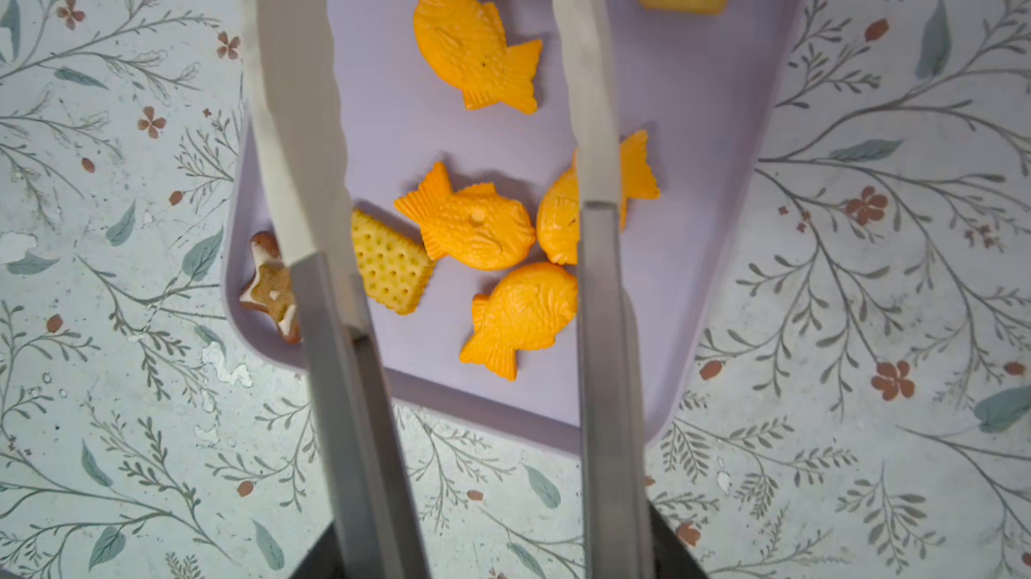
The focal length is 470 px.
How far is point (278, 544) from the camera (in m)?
0.26
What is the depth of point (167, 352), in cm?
25.4
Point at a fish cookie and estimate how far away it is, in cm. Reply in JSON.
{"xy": [530, 307], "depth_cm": 21.1}
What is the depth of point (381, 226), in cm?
22.3
